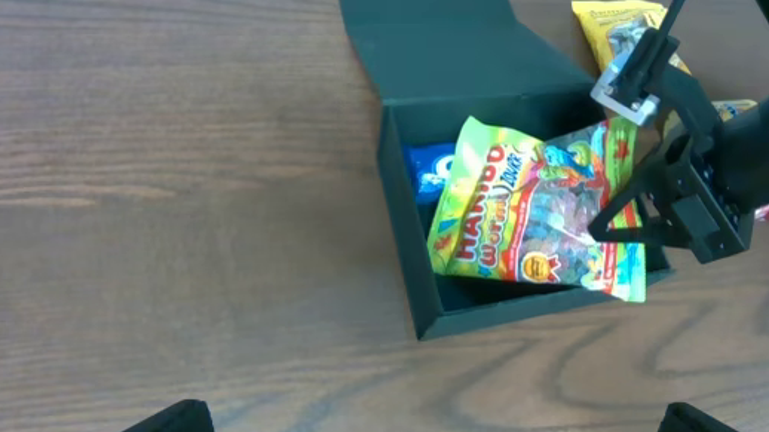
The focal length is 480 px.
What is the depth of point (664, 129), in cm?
32.4
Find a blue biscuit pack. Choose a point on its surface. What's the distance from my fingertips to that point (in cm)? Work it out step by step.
Where the fingertips would meet: pixel (425, 427), depth ≈ 9.5 cm
Blue biscuit pack: pixel (429, 158), depth ≈ 42.7 cm
Forward = object depth − fingertip depth = 42.7 − 9.5 = 33.2 cm
Right of the fingertips ≈ 0.0 cm
Down from the fingertips ≈ -12.1 cm
Straight-line distance = √(forward² + right² + down²) = √(33.2² + 0.0² + (-12.1)²) = 35.3 cm
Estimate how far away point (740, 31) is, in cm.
62.0
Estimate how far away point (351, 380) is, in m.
0.383
